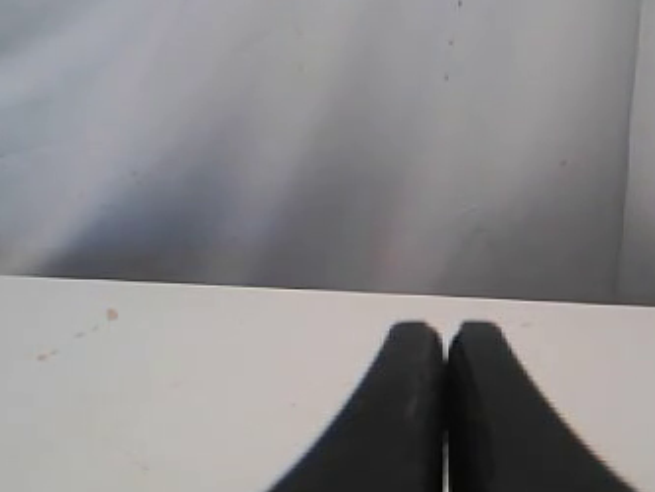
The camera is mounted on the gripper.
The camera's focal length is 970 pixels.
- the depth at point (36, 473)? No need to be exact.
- 60 cm
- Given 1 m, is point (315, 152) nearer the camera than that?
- Yep
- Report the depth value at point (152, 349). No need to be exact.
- 71 cm
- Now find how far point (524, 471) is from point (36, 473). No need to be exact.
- 56 cm
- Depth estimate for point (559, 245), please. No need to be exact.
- 78 cm
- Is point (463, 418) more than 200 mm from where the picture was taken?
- Nope
